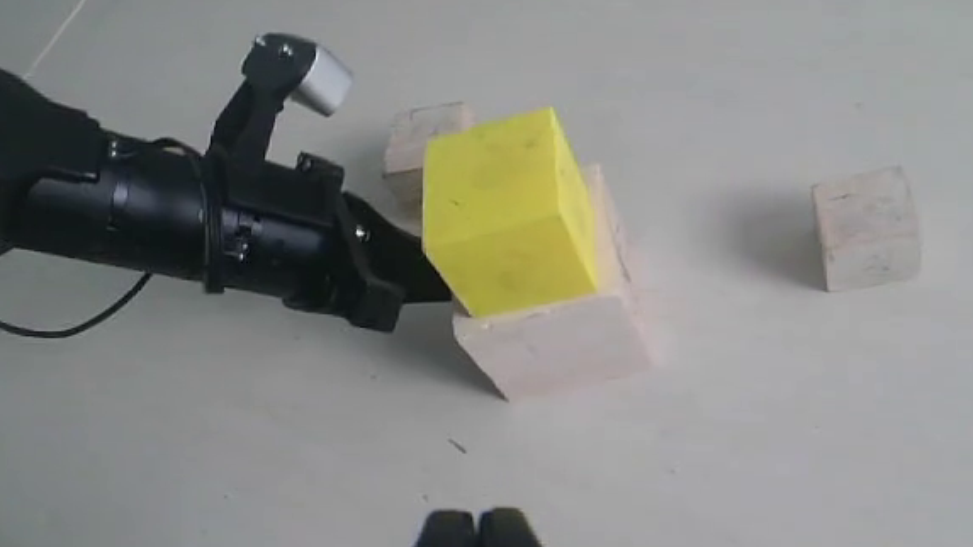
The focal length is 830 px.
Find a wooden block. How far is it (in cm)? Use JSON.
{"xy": [866, 219], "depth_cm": 38.4}
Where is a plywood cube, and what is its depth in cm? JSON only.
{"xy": [418, 124], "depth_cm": 52.1}
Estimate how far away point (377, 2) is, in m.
0.69
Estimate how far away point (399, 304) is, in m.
0.41
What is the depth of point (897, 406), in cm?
38.0
